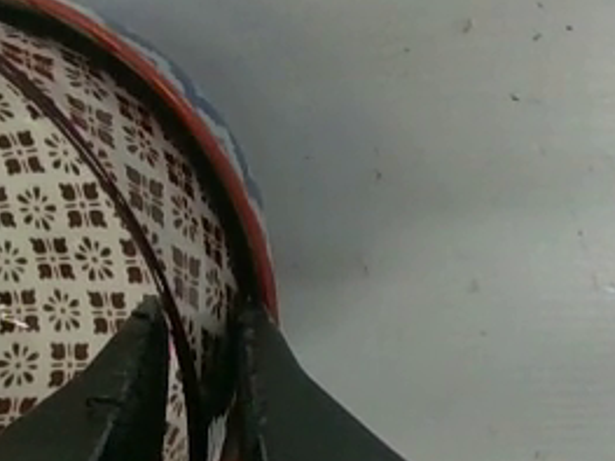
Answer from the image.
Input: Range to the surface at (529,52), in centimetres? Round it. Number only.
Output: 18
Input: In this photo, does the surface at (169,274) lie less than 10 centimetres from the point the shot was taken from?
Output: No.
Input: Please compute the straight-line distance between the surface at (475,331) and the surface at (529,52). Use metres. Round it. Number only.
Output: 0.06
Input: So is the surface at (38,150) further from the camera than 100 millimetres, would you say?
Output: Yes.
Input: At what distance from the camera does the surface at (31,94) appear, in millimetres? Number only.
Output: 128
